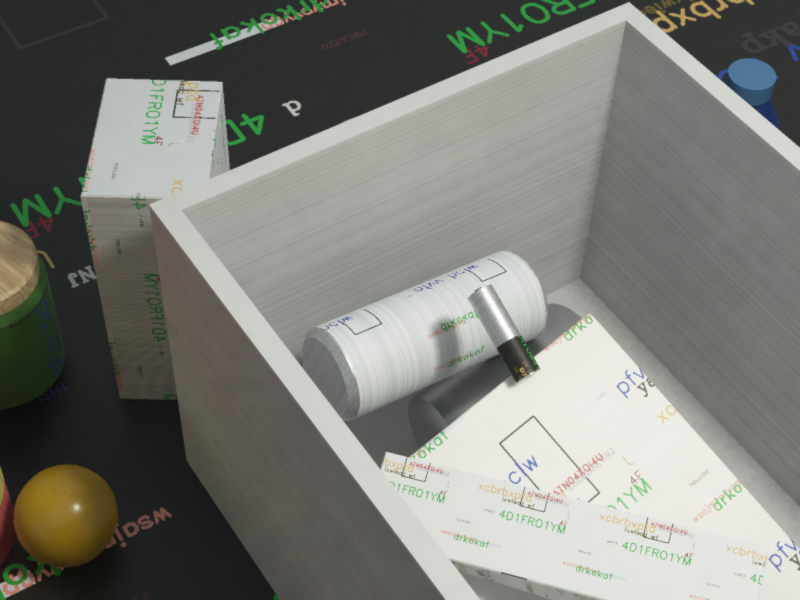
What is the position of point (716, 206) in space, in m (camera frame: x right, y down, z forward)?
(0.175, -0.052, 0.824)

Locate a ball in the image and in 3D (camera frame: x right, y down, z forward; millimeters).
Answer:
[65, 515], at (-181, 116, 803)

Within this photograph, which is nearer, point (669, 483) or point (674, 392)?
point (669, 483)

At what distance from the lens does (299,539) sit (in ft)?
2.431

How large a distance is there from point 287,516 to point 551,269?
296 mm

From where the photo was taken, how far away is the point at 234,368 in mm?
713

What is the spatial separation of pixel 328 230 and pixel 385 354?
3.03 inches

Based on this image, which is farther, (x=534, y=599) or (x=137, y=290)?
(x=137, y=290)

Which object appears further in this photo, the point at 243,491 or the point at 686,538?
the point at 243,491

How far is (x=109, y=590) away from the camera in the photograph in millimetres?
832

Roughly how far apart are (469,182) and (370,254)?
7.0 centimetres

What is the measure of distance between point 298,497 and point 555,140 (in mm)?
279

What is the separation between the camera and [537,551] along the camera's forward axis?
2.282 ft

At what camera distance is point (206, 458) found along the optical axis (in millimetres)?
843

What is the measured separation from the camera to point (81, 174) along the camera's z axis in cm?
104.5

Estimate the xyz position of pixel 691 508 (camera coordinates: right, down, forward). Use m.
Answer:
(0.145, 0.104, 0.739)

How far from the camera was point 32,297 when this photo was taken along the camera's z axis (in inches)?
33.96

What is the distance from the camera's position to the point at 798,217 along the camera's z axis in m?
0.766
